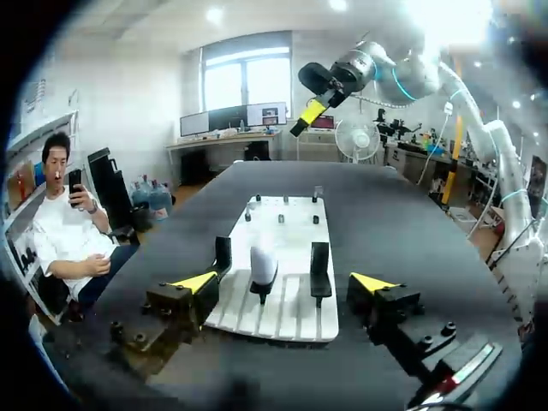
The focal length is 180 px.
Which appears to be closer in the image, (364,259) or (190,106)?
(364,259)

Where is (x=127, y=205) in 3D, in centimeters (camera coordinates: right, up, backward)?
(-170.7, 4.9, -144.1)

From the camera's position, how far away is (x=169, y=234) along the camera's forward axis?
0.987ft

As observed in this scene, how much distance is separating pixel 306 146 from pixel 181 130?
82.18 inches

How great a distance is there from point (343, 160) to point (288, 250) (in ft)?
7.93

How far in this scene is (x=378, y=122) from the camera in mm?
1449

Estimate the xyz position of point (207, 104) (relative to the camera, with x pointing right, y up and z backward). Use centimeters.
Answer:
(-134.4, 190.4, -265.1)

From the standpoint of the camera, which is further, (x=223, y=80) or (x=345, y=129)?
(x=223, y=80)

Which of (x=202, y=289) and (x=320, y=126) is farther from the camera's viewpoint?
(x=320, y=126)

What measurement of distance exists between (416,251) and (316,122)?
239.7cm

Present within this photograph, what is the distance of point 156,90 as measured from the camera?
177.3 centimetres

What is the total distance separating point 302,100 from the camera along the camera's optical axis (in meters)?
2.39

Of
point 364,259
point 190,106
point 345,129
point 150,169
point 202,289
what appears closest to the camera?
point 202,289

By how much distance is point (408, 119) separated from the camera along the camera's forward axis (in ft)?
6.94

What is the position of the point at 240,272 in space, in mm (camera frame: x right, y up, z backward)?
(-53, -80, -213)

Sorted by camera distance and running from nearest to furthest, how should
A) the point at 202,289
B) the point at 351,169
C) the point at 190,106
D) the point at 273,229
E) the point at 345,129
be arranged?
the point at 202,289 → the point at 273,229 → the point at 351,169 → the point at 345,129 → the point at 190,106

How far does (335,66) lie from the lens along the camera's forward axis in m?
0.29

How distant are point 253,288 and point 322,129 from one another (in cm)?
242.1

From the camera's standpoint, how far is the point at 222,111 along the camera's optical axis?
233.9cm

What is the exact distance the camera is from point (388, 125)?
55.68 inches

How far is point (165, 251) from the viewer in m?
0.26

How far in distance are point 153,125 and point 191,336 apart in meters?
2.94

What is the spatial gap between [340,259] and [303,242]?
0.06 m
